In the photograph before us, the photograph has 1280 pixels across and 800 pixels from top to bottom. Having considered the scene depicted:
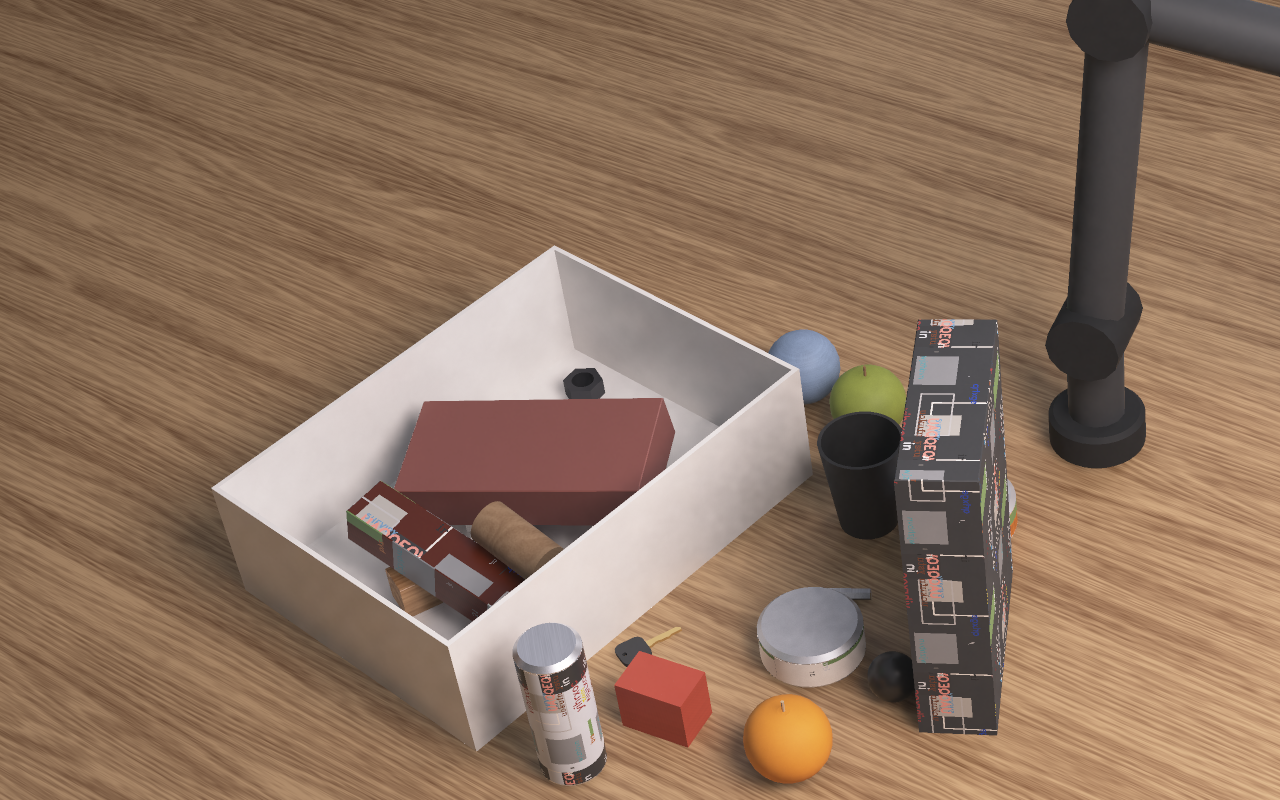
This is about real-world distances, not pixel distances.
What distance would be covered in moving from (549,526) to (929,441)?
480 mm

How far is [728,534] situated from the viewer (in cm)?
212.4

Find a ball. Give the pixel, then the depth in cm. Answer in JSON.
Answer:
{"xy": [810, 361], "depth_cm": 220.7}

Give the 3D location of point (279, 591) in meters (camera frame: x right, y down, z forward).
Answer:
(-0.303, 0.161, 2.112)

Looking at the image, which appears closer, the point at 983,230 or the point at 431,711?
the point at 431,711

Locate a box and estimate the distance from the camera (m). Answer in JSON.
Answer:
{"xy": [955, 525], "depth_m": 1.788}

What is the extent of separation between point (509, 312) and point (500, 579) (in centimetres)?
31.4

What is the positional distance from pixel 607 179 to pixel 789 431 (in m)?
0.52

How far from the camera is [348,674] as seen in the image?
2075 mm

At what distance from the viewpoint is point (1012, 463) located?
215.6 centimetres

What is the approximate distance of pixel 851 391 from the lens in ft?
7.12

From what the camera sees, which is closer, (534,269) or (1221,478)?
(1221,478)

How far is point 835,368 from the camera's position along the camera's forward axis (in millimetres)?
2222

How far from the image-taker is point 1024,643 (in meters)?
2.00

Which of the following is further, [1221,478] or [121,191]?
[121,191]

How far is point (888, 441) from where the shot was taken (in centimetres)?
209.8

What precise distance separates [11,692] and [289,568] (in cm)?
26.8

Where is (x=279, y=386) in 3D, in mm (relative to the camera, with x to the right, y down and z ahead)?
(-341, -13, 2378)

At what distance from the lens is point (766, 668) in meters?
2.01
